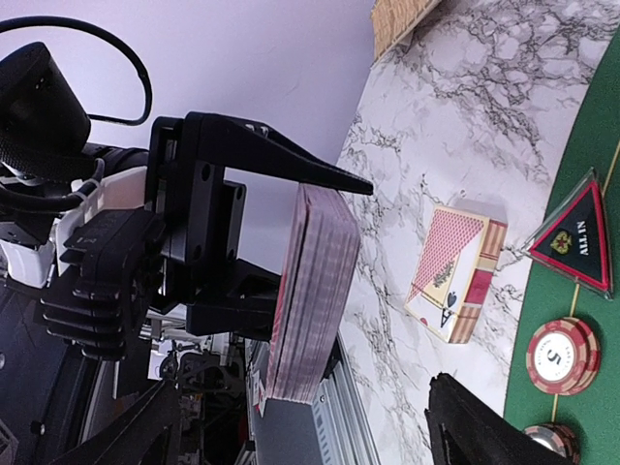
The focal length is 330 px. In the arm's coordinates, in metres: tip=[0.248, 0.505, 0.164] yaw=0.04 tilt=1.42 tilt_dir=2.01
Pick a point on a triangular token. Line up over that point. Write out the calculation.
Triangular token: pixel (572, 244)
Spot straight below the gripper: (306, 399)
Error right in the picture ≈ 0.044 m
Error up in the picture ≈ 0.062 m
Picture right, in the arm's axes = (cos(yaw), sin(yaw)) = (cos(0.04), sin(0.04)) = (0.999, 0.040)
Picture up, in the arm's axes = (-sin(yaw), cos(yaw)) = (-0.040, 0.999)
Move = error right * picture right + error up * picture up = 0.044 * (0.999, 0.040) + 0.062 * (-0.040, 0.999) = (0.041, 0.064) m
New position = tip + move = (0.248, 0.505) + (0.041, 0.064) = (0.289, 0.569) m
Distance to move = sqrt(0.041^2 + 0.064^2) = 0.076 m
Already lined up (within 0.02 m)? 0.076 >= 0.02, so no
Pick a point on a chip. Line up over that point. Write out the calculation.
Chip: pixel (556, 360)
Spot straight below the gripper: (306, 399)
Error right in the picture ≈ 0.010 m
Error up in the picture ≈ 0.010 m
Picture right, in the arm's axes = (cos(yaw), sin(yaw)) = (cos(0.04), sin(0.04)) = (0.999, 0.040)
Picture up, in the arm's axes = (-sin(yaw), cos(yaw)) = (-0.040, 0.999)
Move = error right * picture right + error up * picture up = 0.010 * (0.999, 0.040) + 0.010 * (-0.040, 0.999) = (0.010, 0.010) m
New position = tip + move = (0.248, 0.505) + (0.010, 0.010) = (0.258, 0.515) m
Distance to move = sqrt(0.010^2 + 0.010^2) = 0.014 m
Already lined up (within 0.02 m)? 0.014 < 0.02, so yes
